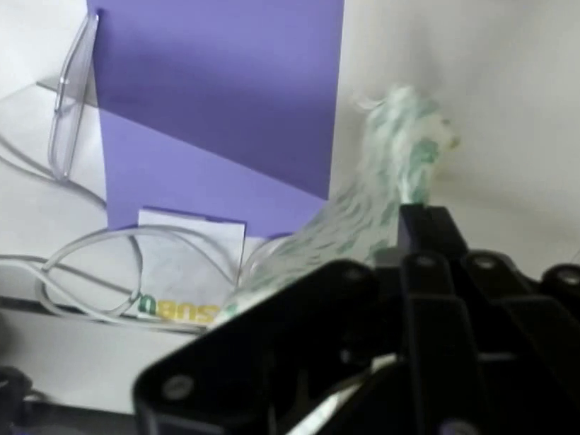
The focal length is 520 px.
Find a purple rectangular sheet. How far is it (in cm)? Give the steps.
Position in the image: (218, 4)
Endpoints: (96, 76), (336, 88)
Apparent size = sqrt((336 - 96)^2 + (88 - 76)^2) = 240 px
Real size: about 25.7 cm
Distance from the camera = focal length * real size / apparent size = 520 * 25.7 / 240 = 55.7 cm
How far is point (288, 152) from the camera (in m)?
0.59
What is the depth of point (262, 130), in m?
0.58
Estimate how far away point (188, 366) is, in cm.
9.0
